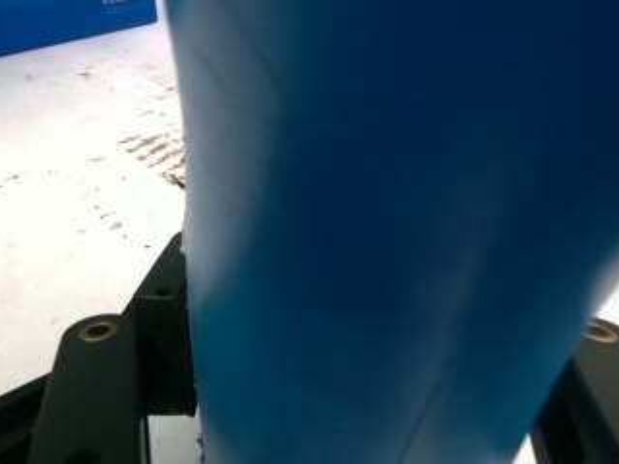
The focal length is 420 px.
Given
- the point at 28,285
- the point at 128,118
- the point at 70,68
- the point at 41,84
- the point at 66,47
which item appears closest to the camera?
the point at 28,285

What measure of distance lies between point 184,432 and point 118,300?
0.224 feet

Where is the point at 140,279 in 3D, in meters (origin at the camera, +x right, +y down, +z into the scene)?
(-0.073, 0.020, 0.175)

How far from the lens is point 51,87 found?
301 mm

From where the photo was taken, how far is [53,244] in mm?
184

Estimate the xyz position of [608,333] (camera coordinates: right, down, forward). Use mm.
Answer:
(52, 18, 77)

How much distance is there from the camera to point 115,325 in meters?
0.074

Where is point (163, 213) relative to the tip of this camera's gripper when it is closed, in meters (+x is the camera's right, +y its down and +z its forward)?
(-0.074, -0.016, 0.094)

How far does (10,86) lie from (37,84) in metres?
0.019

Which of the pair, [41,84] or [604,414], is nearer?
[604,414]

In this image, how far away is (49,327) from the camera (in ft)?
0.502

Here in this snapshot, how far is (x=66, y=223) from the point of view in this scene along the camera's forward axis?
195 millimetres

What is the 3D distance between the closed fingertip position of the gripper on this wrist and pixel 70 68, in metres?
0.325

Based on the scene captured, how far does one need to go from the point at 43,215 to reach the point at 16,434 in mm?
164

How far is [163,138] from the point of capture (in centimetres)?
26.1

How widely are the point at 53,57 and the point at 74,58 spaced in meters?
0.020

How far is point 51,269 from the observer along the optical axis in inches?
6.83

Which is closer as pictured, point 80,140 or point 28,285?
point 28,285

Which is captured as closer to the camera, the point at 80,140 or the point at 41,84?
the point at 80,140

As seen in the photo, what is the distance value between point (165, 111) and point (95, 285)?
6.25 inches

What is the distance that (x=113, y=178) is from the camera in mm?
224

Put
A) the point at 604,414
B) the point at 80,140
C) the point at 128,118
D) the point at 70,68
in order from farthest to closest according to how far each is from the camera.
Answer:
the point at 70,68 → the point at 128,118 → the point at 80,140 → the point at 604,414

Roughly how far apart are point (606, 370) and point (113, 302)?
0.158 meters

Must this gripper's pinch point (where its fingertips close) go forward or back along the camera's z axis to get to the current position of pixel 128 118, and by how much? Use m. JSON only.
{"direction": "forward", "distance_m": 0.162}

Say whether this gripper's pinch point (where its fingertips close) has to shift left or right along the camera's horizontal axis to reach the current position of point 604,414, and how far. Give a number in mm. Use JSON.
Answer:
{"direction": "right", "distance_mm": 39}

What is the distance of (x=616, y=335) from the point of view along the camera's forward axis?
77mm

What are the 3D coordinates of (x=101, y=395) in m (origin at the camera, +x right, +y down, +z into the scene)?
(-0.030, 0.023, 0.058)
